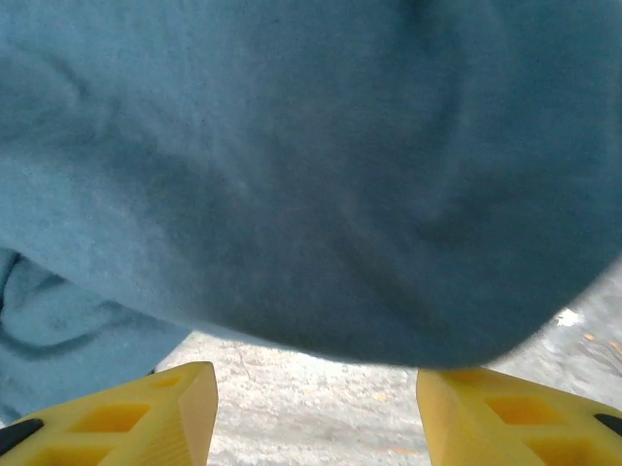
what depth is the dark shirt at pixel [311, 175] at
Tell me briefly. Somewhere near 12.7 cm.
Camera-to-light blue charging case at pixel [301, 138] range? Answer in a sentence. This image doesn't seem to have a light blue charging case in it.
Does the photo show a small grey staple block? nope
